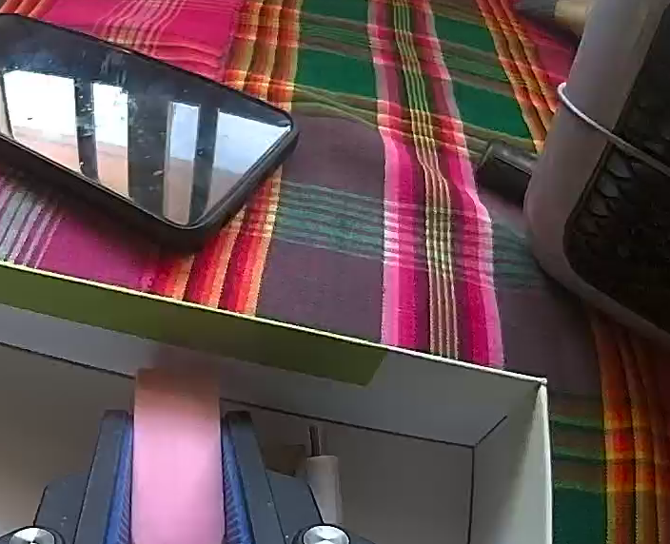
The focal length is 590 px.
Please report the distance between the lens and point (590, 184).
16.1 centimeters.
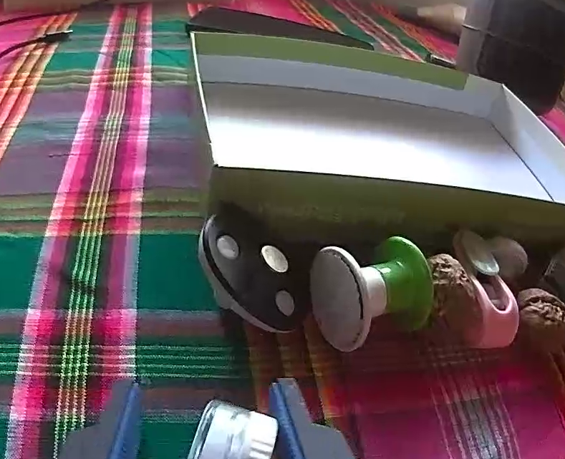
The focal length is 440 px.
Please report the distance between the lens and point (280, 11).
45.7 centimeters.
